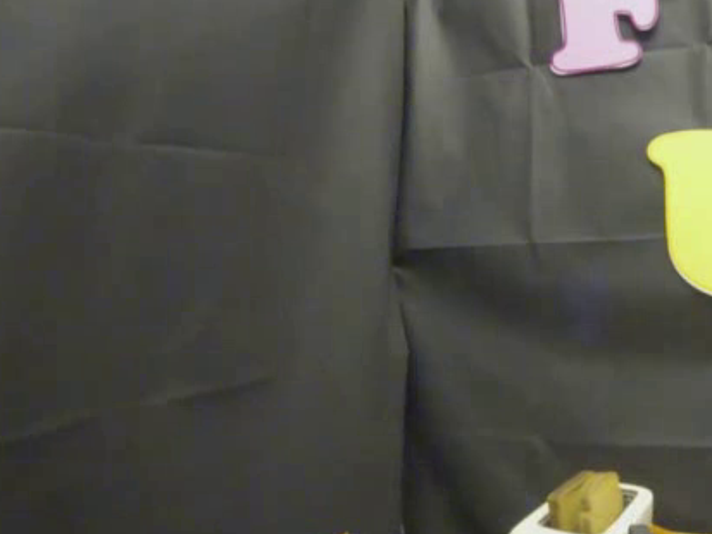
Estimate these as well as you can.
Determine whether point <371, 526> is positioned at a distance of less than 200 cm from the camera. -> yes
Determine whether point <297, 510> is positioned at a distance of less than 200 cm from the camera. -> yes
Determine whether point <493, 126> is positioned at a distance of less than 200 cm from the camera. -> yes
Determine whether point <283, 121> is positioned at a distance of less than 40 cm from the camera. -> no
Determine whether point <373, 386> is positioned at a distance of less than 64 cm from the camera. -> no
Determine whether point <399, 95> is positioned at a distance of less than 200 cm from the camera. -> yes
